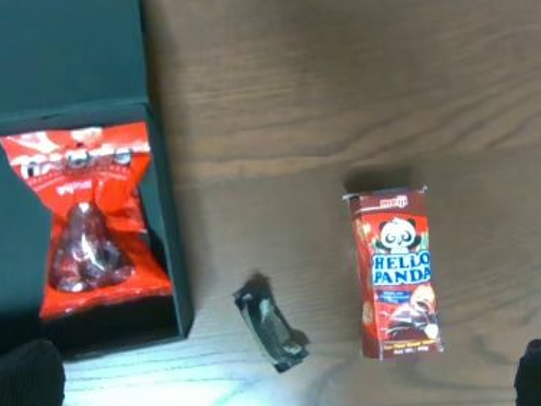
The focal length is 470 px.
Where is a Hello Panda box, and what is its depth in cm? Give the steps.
Pixel: (386, 210)
Edges: (384, 190), (404, 354)
Apparent size = sqrt((404 - 384)^2 + (354 - 190)^2) = 165 px
Physical size ≈ 14.0 cm
Depth = focal length * physical size / apparent size = 470 * 14.0 / 165 = 39.9 cm
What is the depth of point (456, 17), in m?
0.471
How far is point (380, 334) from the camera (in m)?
0.393
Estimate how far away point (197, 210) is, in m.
0.427
